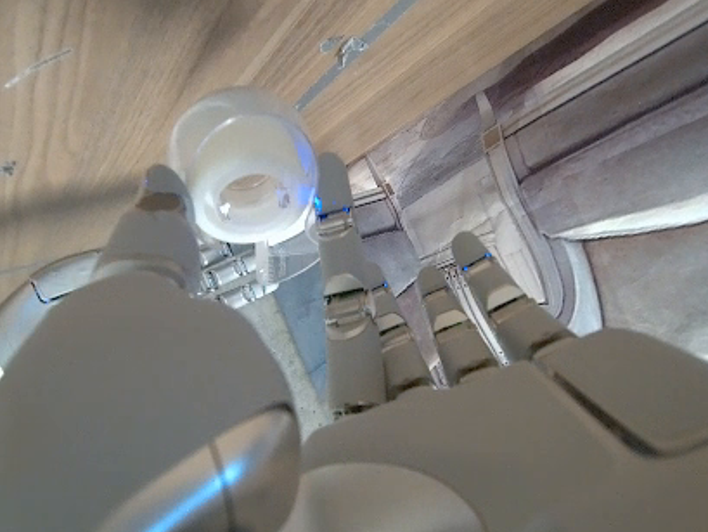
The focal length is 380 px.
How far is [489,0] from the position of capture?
320 mm

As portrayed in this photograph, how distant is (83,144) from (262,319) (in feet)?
2.23

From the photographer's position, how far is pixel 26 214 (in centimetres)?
31.6

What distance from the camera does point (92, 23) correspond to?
17.5cm

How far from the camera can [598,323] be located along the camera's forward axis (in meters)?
0.49

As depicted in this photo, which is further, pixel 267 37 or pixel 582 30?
pixel 582 30

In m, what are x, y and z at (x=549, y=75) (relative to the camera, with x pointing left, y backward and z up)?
(-0.218, -0.452, 0.194)

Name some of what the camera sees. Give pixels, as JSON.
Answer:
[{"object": "clear tape roll", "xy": [246, 163]}]

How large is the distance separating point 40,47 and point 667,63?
1.601ft

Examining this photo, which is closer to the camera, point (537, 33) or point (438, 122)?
point (537, 33)

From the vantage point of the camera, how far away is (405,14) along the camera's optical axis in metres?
0.29

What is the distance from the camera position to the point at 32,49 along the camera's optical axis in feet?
0.57

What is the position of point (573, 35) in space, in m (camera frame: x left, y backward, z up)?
(-0.233, -0.433, 0.223)

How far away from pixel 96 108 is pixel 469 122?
439mm

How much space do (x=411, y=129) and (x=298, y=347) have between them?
0.53 meters

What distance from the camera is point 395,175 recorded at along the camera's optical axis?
624 millimetres

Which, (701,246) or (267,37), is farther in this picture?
(701,246)

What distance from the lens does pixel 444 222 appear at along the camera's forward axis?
22.99 inches
